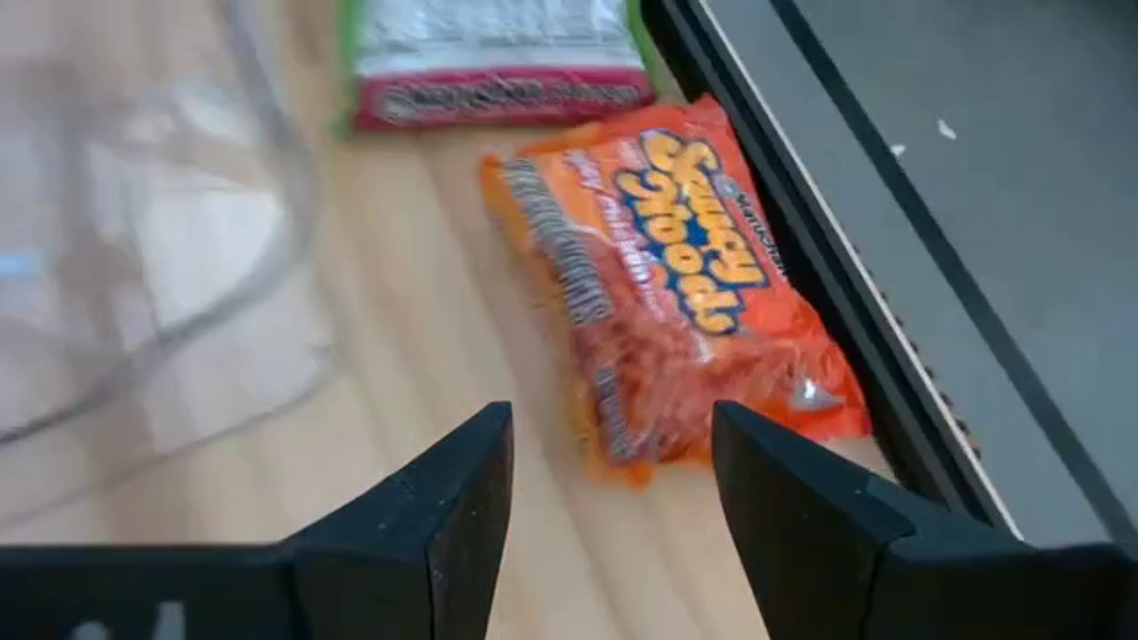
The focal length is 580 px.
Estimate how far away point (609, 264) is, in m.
0.202
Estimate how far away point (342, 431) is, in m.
0.208
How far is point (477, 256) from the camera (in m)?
0.238
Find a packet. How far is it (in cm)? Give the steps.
Position in the image: (452, 61)
Edges: (342, 64), (642, 64)
Size in pixels = 642 - 342 = 300 px
Actual size ≈ 12.5 cm
Distance from the camera = focal length · actual size / size in pixels = 580 · 12.5 / 300 = 24.2 cm
